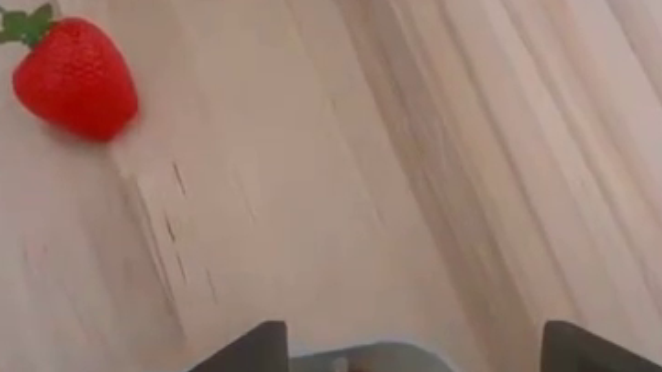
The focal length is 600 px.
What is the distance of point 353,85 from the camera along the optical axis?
0.274 metres

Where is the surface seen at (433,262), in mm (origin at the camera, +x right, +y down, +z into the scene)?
(45, 34, 256)

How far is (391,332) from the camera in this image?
0.244 m

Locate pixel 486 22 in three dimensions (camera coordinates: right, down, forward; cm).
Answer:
(7.7, -8.0, 29.6)

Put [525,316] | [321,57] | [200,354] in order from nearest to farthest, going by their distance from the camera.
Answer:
[200,354] → [525,316] → [321,57]

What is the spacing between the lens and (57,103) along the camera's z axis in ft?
0.746

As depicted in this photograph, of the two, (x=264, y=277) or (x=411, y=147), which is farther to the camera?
(x=411, y=147)

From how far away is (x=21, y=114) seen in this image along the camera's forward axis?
248 millimetres

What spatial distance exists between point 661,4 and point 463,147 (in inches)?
5.83

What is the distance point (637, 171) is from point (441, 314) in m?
0.126

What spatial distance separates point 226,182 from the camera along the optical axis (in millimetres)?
252

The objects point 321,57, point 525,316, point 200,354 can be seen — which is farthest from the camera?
point 321,57

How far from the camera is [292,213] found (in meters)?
0.252

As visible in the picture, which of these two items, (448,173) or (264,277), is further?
(448,173)

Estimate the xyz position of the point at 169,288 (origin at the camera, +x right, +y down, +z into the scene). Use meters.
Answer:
(-0.063, 0.041, 0.236)

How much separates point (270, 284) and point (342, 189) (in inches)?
2.02

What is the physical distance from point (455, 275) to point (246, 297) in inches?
3.53

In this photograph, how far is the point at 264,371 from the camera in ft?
0.279

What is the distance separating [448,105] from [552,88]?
56mm

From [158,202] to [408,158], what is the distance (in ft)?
0.354

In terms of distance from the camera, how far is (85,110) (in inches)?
9.16

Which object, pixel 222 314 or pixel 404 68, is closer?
pixel 222 314

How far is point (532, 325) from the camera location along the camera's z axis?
0.833 ft
